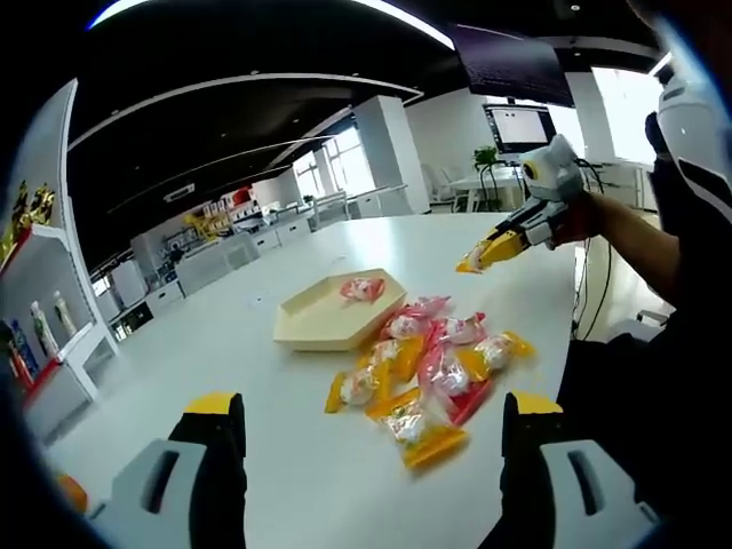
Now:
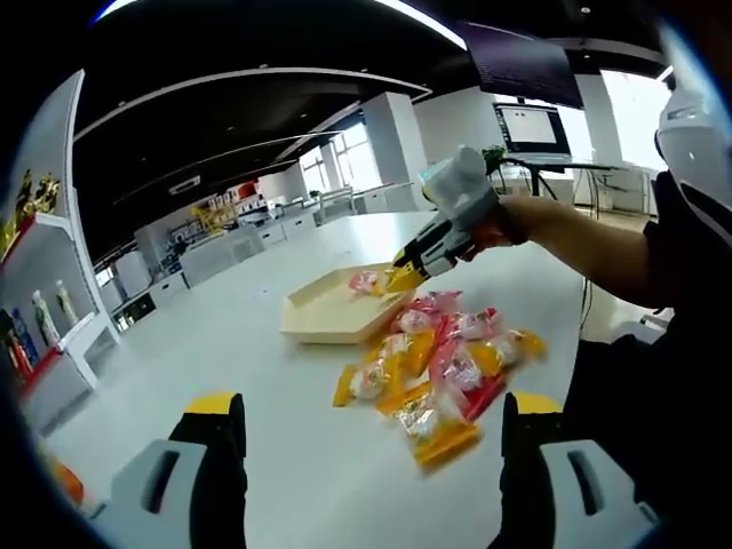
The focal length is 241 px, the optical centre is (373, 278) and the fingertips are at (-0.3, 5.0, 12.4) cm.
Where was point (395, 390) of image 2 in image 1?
[384, 396]
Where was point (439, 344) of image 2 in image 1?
[428, 350]
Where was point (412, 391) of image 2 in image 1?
[401, 397]
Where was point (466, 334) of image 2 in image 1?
[454, 339]
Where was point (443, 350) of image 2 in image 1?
[431, 356]
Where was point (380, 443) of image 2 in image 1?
[370, 448]
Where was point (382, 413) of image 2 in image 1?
[371, 419]
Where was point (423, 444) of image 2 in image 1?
[411, 449]
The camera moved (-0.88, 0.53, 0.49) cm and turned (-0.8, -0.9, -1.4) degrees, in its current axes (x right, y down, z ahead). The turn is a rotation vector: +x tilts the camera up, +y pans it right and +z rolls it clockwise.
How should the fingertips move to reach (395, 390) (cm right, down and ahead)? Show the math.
Match in image 1: (384, 396)
Lens distortion: too large to triangulate
Depth by eye: about 19.1 cm
Right of the camera: about 1.9 cm
Down from the camera: about 9.6 cm
From the fingertips = (right, down, depth) - fingertips = (1.9, 9.6, 19.1) - (-0.3, 5.0, 12.4) = (2.2, 4.6, 6.7) cm
Is that point where the fingertips would close? no
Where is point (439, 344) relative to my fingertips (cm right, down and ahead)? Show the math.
Match in image 1: (428, 350)
Lens distortion: small
Corrected for the turn = (428, 350) rotated by (0.8, 0.9, 1.4) degrees = (430, 348)
Disparity in x = 430 - 439 = -9 px, too small to triangulate
Depth by eye: about 24.1 cm
Right of the camera: about 7.0 cm
Down from the camera: about 7.0 cm
From the fingertips = (right, down, depth) - fingertips = (7.0, 7.0, 24.1) - (-0.3, 5.0, 12.4) = (7.3, 2.0, 11.7) cm
Is that point where the fingertips would close? no
